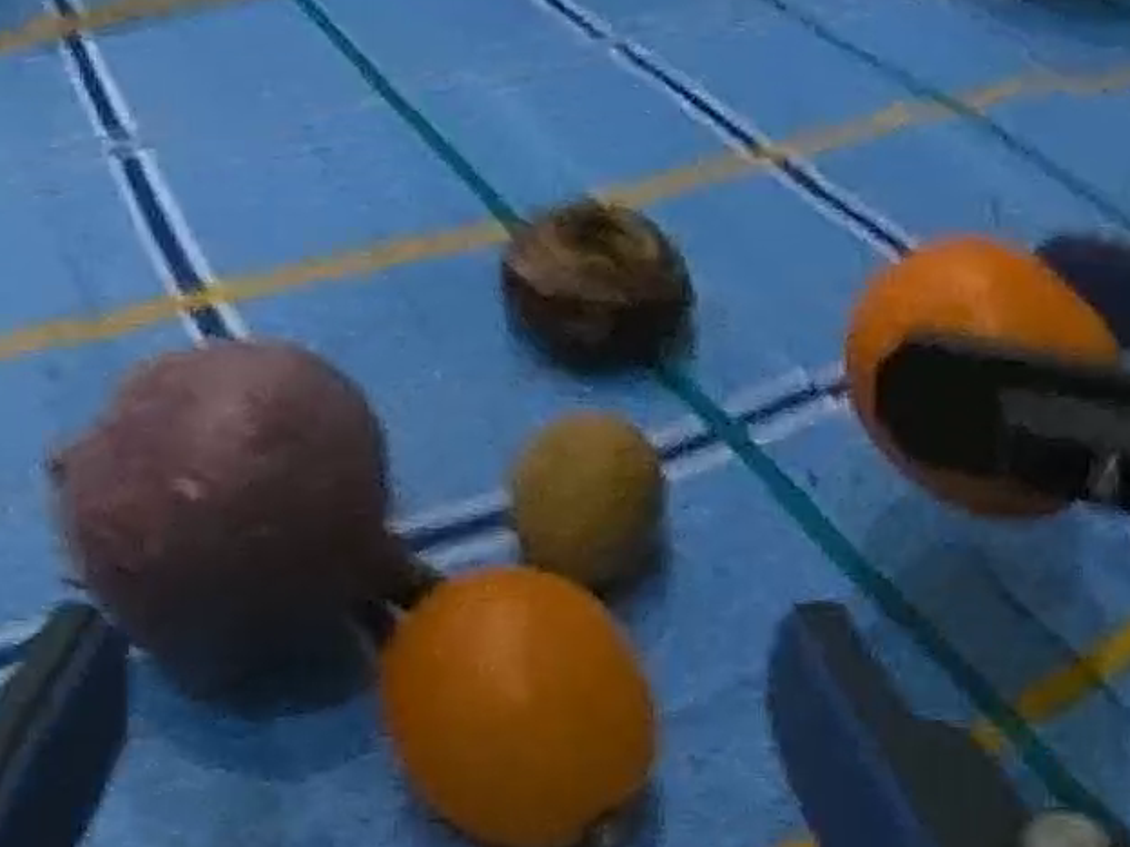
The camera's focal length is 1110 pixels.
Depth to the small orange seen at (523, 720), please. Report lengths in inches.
About 5.3 inches from the camera.
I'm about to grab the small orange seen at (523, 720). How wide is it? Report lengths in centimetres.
Somewhere near 3.4 centimetres.
